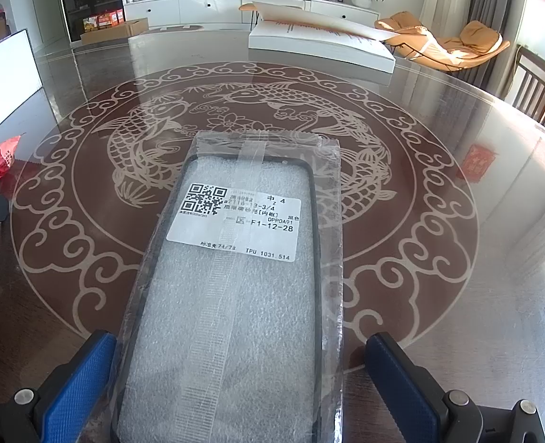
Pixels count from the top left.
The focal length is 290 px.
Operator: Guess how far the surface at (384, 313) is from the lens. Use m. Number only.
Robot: 0.123
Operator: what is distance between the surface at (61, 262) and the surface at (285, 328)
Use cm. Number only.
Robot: 11.7
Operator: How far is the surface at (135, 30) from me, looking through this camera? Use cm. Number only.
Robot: 211.7
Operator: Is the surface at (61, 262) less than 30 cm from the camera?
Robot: yes
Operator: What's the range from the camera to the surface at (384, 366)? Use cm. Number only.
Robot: 9.1
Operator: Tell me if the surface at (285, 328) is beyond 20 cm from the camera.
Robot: no
